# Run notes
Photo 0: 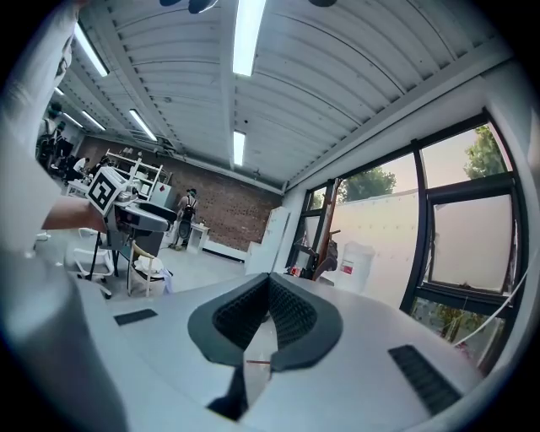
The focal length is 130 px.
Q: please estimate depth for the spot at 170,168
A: 365 cm
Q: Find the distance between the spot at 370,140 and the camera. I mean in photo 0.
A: 129 cm
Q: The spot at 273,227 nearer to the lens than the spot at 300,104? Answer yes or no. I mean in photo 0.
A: No
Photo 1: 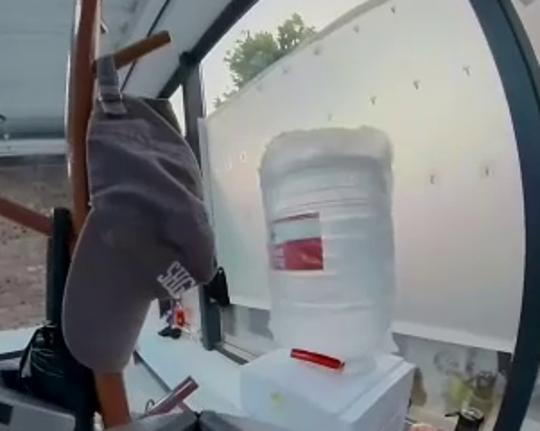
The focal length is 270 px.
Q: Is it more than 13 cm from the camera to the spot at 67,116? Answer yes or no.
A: Yes
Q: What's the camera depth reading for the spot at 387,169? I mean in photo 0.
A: 131 cm
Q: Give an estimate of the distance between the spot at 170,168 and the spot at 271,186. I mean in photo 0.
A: 363 cm
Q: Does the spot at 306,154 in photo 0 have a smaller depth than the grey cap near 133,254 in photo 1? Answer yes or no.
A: No
